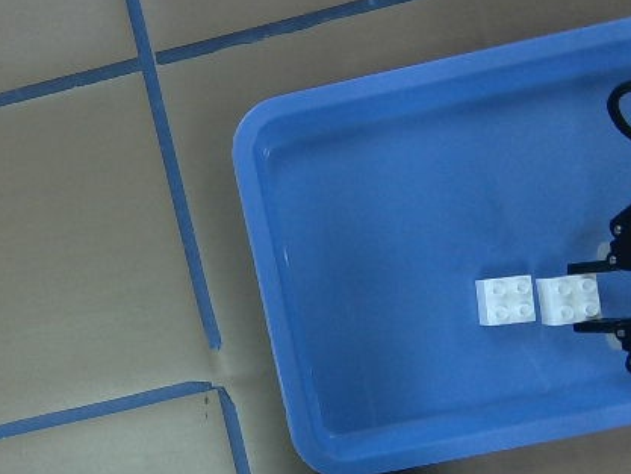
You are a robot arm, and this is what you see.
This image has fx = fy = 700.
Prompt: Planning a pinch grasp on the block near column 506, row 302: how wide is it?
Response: 3.6 centimetres

